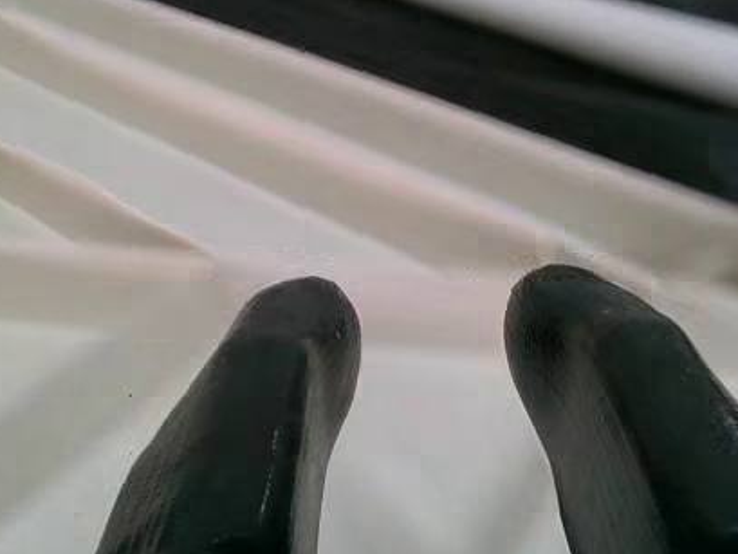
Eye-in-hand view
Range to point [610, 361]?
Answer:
0.071 m
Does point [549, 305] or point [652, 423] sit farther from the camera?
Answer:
Point [549, 305]
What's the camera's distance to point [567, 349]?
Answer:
0.080 m
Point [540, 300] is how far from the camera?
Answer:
0.090 m
